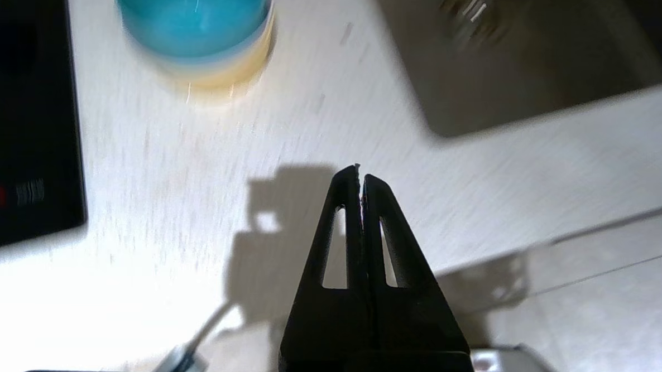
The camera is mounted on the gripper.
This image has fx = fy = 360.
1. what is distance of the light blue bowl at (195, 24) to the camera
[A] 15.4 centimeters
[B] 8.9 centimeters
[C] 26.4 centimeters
[C]
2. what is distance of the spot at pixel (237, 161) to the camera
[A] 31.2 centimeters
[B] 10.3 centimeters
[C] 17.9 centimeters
[A]
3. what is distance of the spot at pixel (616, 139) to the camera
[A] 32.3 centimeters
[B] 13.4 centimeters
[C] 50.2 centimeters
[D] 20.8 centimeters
[A]
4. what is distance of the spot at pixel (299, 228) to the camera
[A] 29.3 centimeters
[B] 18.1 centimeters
[A]
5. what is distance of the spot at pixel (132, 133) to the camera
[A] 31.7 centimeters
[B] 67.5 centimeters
[A]
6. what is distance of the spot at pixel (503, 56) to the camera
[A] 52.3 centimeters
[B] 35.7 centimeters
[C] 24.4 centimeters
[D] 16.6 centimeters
[B]
